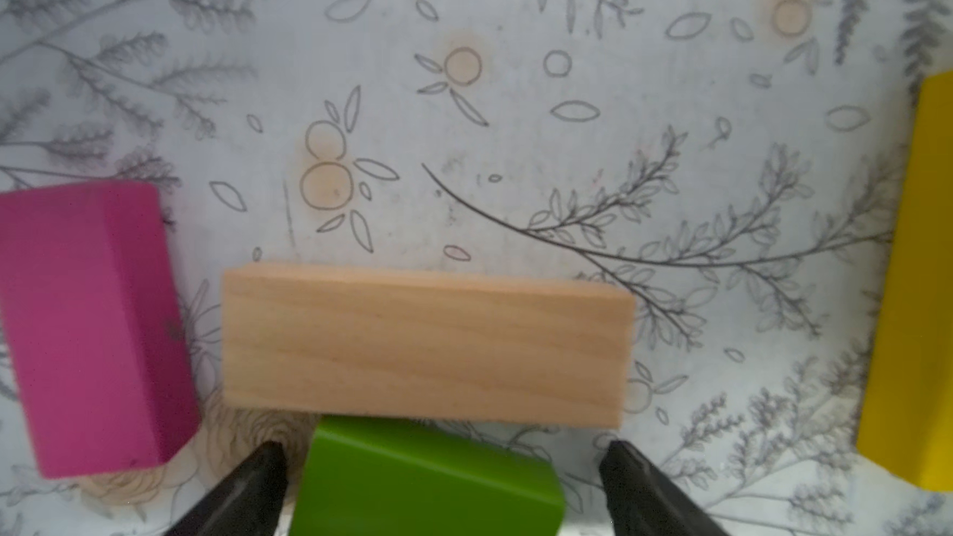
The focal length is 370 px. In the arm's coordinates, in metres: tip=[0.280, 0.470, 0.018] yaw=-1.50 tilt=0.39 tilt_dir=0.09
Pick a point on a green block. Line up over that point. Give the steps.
Green block: at (425, 497)
Going straight down, the gripper lands at: (447, 462)
Gap right in the picture ≈ -0.005 m
Gap up in the picture ≈ 0.001 m
Picture right, in the arm's axes = (cos(yaw), sin(yaw)) = (cos(-1.50), sin(-1.50)) = (0.071, -0.997)
Picture up, in the arm's axes = (-sin(yaw), cos(yaw)) = (0.997, 0.071)
Move = gap right × picture right + gap up × picture up = -0.005 × (0.071, -0.997) + 0.001 × (0.997, 0.071) = (0.001, 0.005) m
Target = tip + move = (0.280, 0.470) + (0.001, 0.005) = (0.281, 0.475) m
Distance to move = √(0.001² + 0.005²) = 0.005 m
Already lined up (within 0.02 m)? 0.005 < 0.02, so yes
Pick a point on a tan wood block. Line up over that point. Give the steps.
Tan wood block: at (425, 345)
Going straight down, the gripper lands at: (447, 462)
Gap right in the picture ≈ -0.005 m
Gap up in the picture ≈ 0.032 m
Picture right, in the arm's axes = (cos(yaw), sin(yaw)) = (cos(-1.50), sin(-1.50)) = (0.071, -0.997)
Picture up, in the arm's axes = (-sin(yaw), cos(yaw)) = (0.997, 0.071)
Move = gap right × picture right + gap up × picture up = -0.005 × (0.071, -0.997) + 0.032 × (0.997, 0.071) = (0.032, 0.007) m
Target = tip + move = (0.280, 0.470) + (0.032, 0.007) = (0.312, 0.477) m
Distance to move = √(0.032² + 0.007²) = 0.033 m
Already lined up (within 0.02 m)? 0.033 ≥ 0.02, so no
